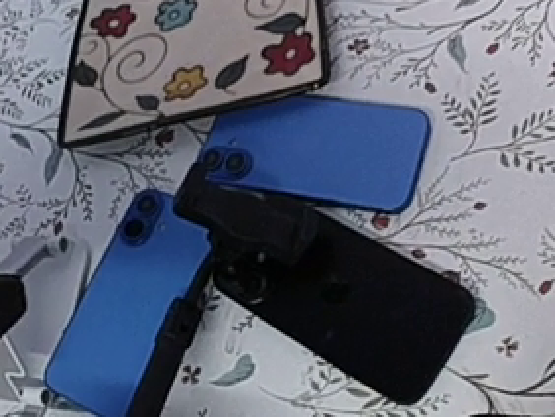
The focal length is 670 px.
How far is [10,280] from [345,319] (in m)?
0.187

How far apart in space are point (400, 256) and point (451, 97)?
11.3 centimetres

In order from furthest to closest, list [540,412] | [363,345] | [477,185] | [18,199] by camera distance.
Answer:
[18,199]
[477,185]
[363,345]
[540,412]

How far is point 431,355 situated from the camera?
0.335m

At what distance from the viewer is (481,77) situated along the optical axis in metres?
0.408

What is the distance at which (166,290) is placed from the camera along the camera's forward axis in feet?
1.311

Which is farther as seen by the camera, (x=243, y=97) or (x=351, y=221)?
(x=243, y=97)

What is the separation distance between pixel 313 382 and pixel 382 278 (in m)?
0.068

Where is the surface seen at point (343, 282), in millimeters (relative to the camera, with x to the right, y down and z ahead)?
(37, 41, 370)

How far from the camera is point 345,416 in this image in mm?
342

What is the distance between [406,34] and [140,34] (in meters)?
0.215

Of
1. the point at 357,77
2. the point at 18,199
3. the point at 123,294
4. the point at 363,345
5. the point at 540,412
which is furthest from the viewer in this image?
the point at 18,199

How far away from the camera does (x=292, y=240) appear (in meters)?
0.372

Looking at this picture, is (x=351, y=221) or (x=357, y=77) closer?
(x=351, y=221)

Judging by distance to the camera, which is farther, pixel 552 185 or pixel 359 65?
pixel 359 65

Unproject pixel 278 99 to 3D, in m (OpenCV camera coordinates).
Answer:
(0.001, -0.071, 0.435)

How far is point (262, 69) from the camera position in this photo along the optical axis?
0.456 metres

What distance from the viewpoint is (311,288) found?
0.376m

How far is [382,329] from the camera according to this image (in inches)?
13.82

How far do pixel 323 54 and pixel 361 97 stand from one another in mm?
38

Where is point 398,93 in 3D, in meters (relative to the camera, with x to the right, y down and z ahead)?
(0.078, -0.073, 0.423)

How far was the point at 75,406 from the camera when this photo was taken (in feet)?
1.272

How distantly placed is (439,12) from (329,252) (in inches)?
7.43
